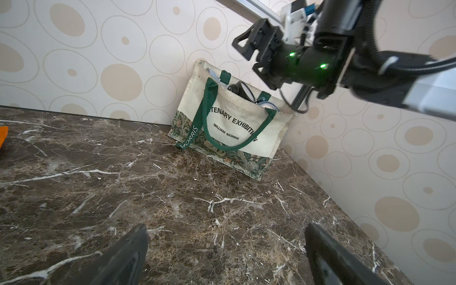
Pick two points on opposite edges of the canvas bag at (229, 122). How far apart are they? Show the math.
True size ~ 31.1 cm
Edge pixels: (181, 99), (278, 146)
Size in the image = sqrt((278 - 181)**2 + (146 - 99)**2) = 108 px
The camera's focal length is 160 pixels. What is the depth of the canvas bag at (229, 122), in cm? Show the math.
Distance from the camera = focal length * true size / size in the image = 160 * 31.1 / 108 = 46.1 cm
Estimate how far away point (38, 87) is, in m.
0.404
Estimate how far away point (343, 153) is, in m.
0.670
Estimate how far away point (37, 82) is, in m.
0.399
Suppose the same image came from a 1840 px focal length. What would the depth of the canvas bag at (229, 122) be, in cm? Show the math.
Distance from the camera = focal length * true size / size in the image = 1840 * 31.1 / 108 = 529.9 cm
